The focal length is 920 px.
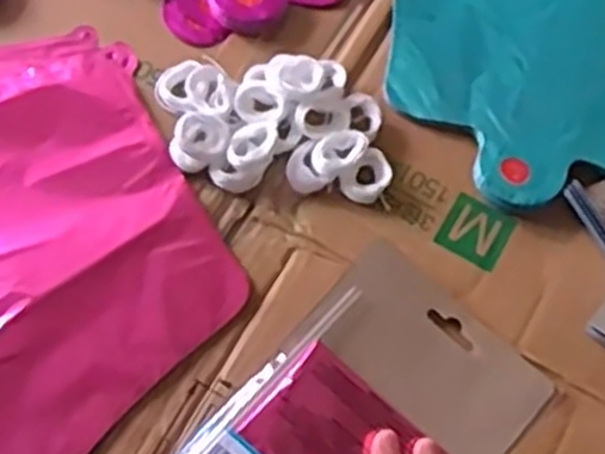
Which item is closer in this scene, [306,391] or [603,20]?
[306,391]

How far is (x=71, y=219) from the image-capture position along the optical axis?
18.71 inches

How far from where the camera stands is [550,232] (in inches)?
19.58

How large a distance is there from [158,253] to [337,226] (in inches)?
3.74

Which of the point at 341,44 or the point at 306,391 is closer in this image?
the point at 306,391

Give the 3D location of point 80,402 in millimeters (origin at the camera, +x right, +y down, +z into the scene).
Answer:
(-109, 86, 441)

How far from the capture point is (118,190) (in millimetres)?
482

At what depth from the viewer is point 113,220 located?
0.475 metres

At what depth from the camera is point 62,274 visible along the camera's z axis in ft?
1.510

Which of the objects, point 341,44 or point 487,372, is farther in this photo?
point 341,44

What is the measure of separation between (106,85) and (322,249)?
5.88 inches

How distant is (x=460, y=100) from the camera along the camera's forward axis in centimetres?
51.5

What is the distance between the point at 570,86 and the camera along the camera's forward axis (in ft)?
1.726

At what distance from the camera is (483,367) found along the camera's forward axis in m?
0.466

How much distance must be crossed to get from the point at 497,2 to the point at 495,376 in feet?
0.719

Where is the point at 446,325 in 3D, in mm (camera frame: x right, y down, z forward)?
(71, 49, 468)

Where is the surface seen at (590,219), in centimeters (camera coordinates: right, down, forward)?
(14.7, -0.3, 49.2)

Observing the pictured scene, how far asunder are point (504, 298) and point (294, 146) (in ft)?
0.439

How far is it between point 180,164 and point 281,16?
0.371 feet

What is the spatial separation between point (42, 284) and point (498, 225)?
0.239m

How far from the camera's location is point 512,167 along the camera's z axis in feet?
1.628
